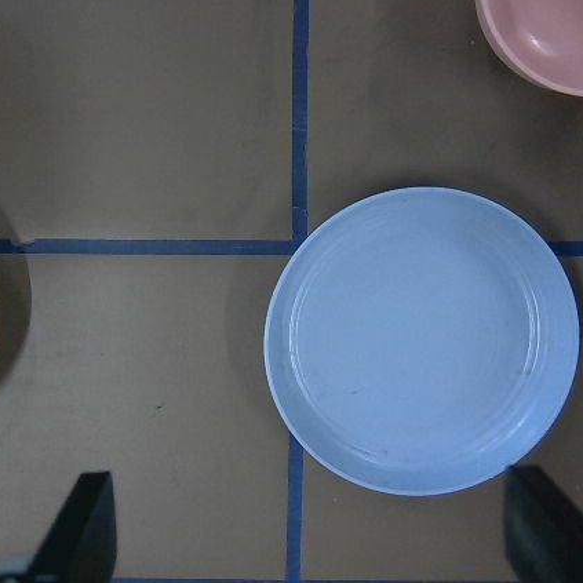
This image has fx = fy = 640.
Right now, the blue plate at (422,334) is 28.3 centimeters from the gripper tips.
